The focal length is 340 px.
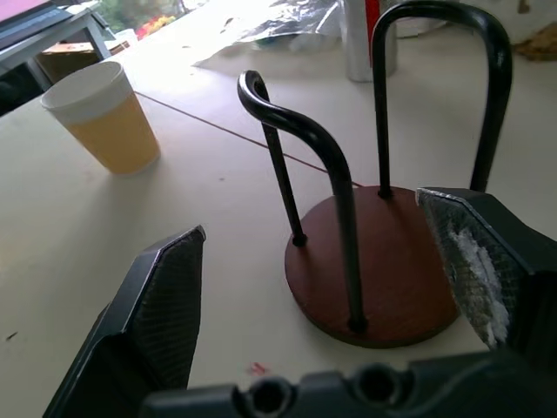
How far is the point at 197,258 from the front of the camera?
0.09 metres

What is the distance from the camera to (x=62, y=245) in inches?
10.52

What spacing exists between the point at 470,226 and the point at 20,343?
0.25 meters

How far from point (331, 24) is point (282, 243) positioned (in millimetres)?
291

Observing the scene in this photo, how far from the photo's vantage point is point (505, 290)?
0.06 m

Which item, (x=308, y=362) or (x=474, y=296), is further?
(x=308, y=362)

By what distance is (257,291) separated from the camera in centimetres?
19.6

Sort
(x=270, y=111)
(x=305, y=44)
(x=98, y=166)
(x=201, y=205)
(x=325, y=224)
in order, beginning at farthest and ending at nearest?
(x=305, y=44) → (x=98, y=166) → (x=201, y=205) → (x=325, y=224) → (x=270, y=111)

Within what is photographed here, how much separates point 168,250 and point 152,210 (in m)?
0.21

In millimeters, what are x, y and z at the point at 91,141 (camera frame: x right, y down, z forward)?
(-158, -58, 293)

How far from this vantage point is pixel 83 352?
2.32 inches

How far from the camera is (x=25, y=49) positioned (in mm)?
1016

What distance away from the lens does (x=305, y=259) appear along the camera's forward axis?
201mm

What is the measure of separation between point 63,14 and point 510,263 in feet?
4.60

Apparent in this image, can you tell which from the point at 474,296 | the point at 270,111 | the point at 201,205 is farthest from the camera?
the point at 201,205

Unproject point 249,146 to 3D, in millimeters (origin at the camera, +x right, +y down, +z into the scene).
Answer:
(-23, -57, 310)

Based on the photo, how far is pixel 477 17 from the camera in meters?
0.10

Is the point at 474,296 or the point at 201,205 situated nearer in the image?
the point at 474,296

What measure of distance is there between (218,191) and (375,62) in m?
0.15

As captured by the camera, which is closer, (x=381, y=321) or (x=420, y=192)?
(x=420, y=192)

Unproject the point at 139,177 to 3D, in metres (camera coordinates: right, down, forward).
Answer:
(-0.124, -0.029, 0.313)

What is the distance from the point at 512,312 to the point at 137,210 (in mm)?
270

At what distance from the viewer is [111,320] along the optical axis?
62mm
